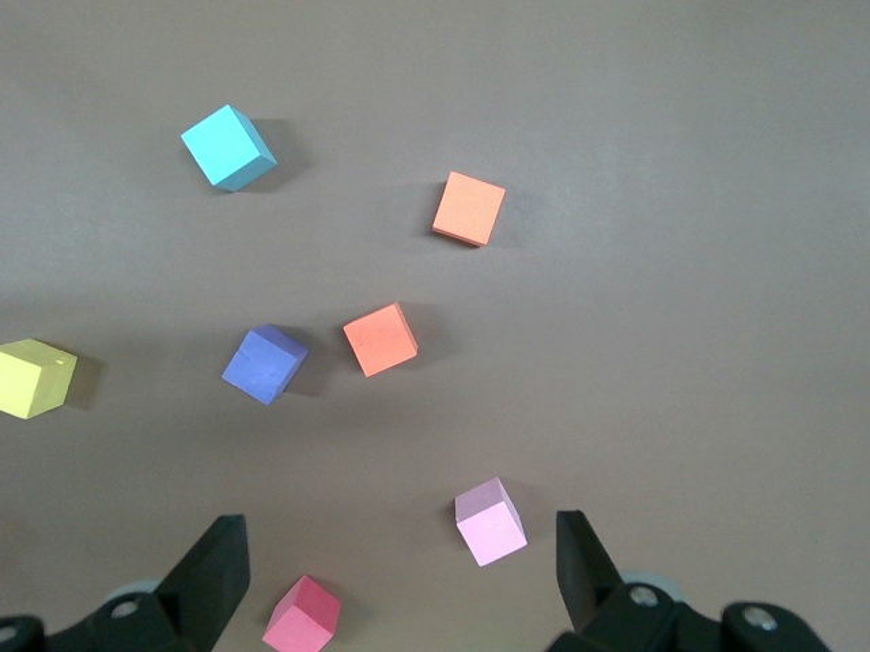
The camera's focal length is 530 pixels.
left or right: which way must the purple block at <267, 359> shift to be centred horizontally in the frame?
right

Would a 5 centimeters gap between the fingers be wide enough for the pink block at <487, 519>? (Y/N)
N

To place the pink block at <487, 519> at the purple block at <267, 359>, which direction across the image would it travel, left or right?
left

